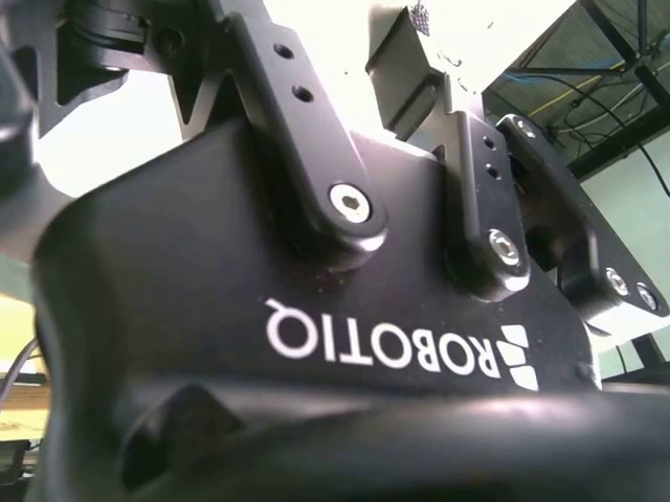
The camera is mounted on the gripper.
### which of point (x=468, y=316) and point (x=546, y=164) does the camera see from farther away
A) point (x=468, y=316)
B) point (x=546, y=164)
B

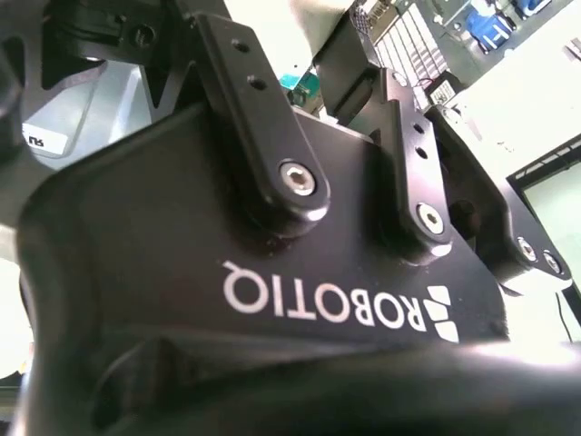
### which of point (x=336, y=262) and point (x=161, y=69) does the camera see from farther away
A) point (x=336, y=262)
B) point (x=161, y=69)
B

